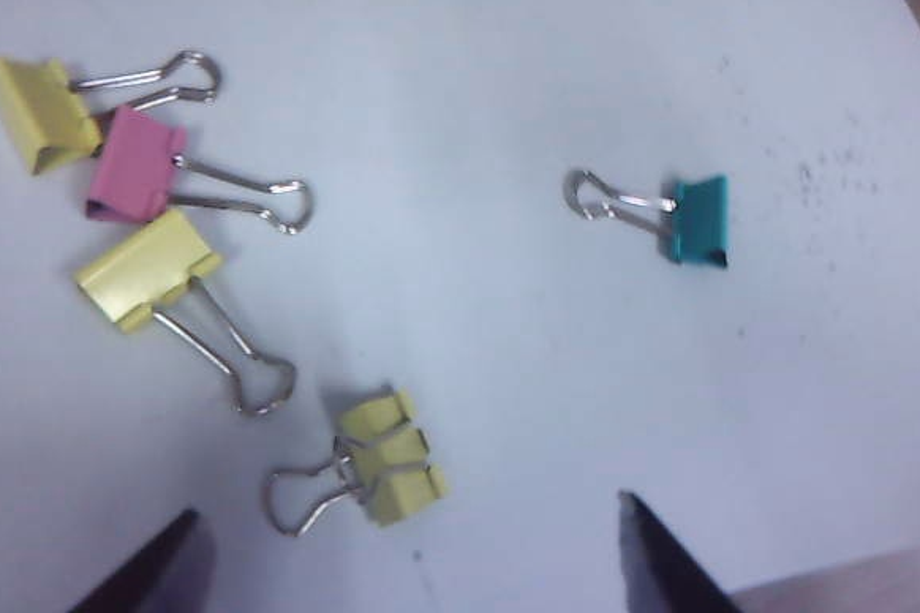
**Going 5 centimeters along the direction the fingers point: short of the teal clip at pixel (x=697, y=218) still?
(a) No
(b) Yes**
b

**Determine the vertical component, in the gripper camera image, of the pink clip at pixel (x=139, y=165)'s offset from the gripper's pointing line. [cm]**
up by 1.5 centimeters

**On which side, left or right, of the fingers is the pink clip at pixel (x=139, y=165)?
(a) left
(b) right**
a

**how far in front of the tool tip is the pink clip at pixel (x=139, y=165), along the approach
(a) 4.1 centimeters
(b) 1.0 centimeters
(c) 2.0 centimeters
(d) 8.4 centimeters**
d

